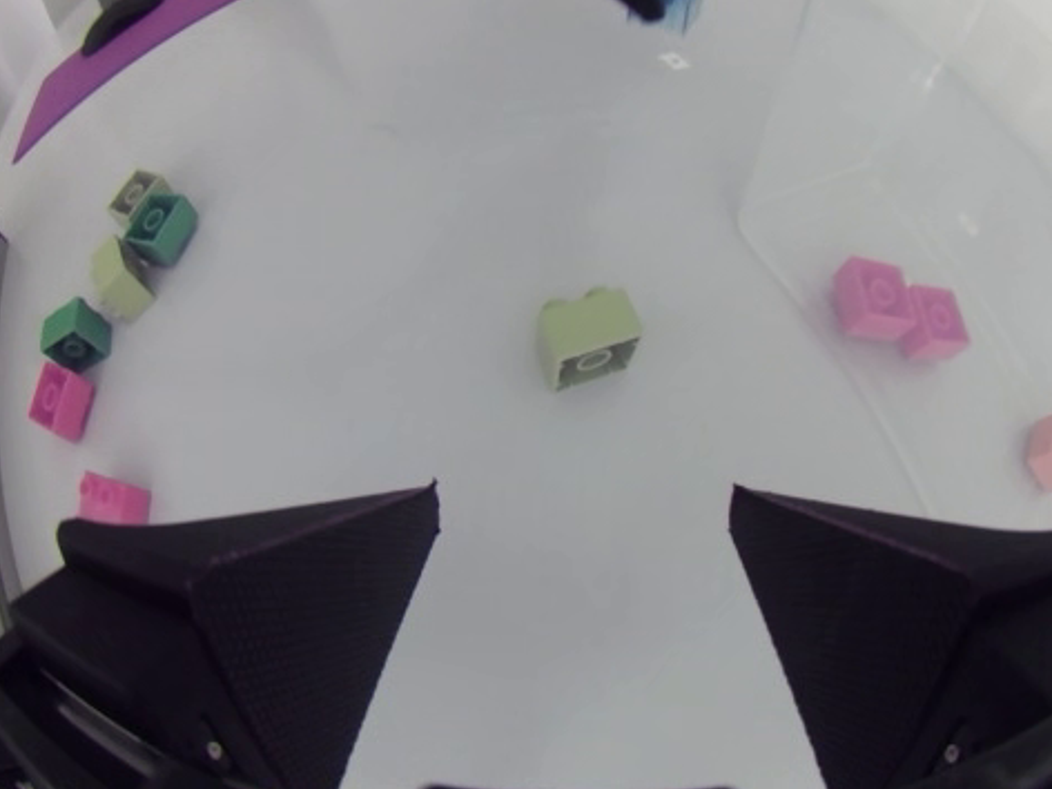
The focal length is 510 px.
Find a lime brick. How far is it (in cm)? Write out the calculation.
Position in the image: (591, 337)
Opposite edges: (541, 350), (638, 317)
Span in pixels = √((638 − 541)² + (350 − 317)²) = 102 px
Actual span ≈ 3.4 cm
Distance = focal length × actual span ÷ span in pixels = 510 × 3.4 ÷ 102 = 17.0 cm
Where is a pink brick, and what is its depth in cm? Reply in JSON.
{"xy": [899, 308], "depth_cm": 20.5}
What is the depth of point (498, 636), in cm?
15.3
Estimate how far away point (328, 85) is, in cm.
24.9
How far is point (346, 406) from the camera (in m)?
0.177
